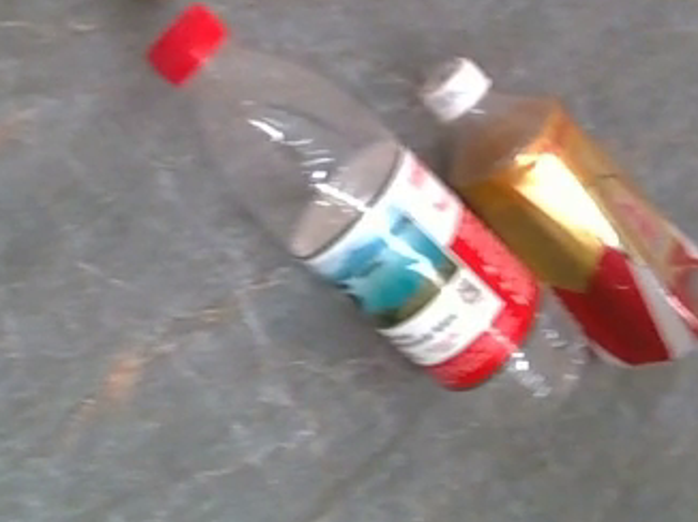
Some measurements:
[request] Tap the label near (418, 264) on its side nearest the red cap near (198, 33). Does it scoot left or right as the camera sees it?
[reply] right
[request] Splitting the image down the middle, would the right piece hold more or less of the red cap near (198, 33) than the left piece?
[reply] less
